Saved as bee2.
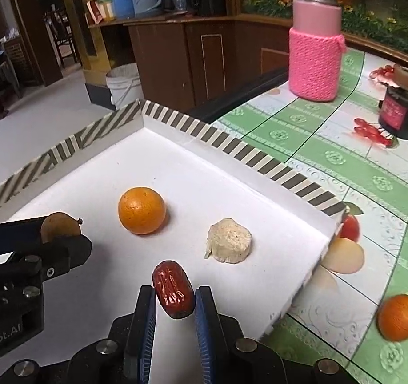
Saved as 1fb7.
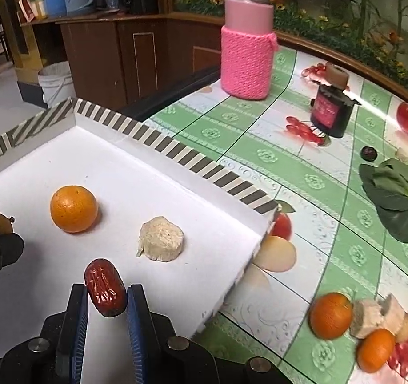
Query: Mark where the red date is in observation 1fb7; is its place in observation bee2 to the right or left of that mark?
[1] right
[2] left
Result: [1] right
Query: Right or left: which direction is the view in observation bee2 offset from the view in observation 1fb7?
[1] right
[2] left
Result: [2] left
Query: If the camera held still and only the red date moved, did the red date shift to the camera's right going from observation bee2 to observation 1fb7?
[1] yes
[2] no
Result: [2] no
